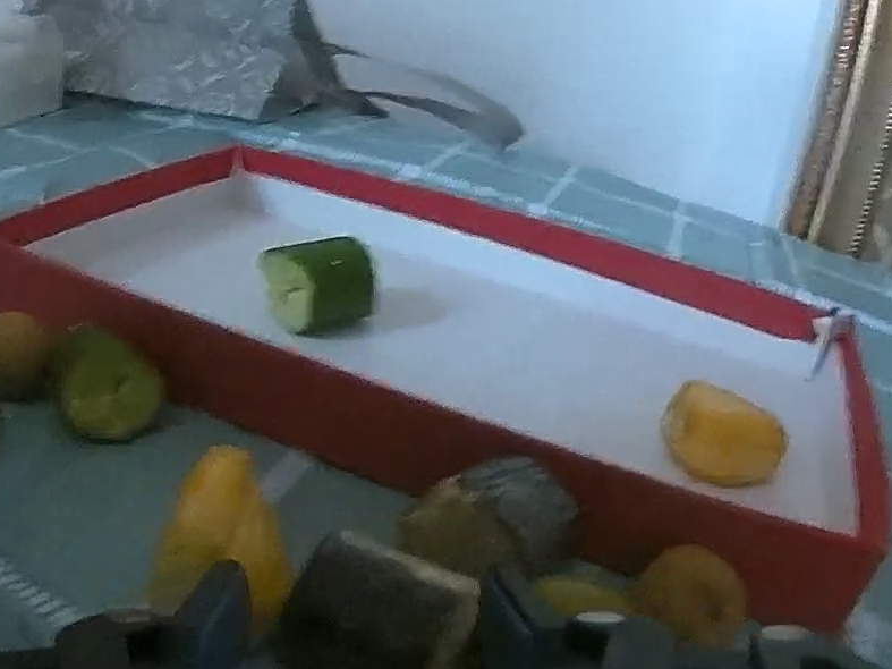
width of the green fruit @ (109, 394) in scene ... 34mm
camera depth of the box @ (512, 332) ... 350mm
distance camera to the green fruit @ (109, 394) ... 237mm
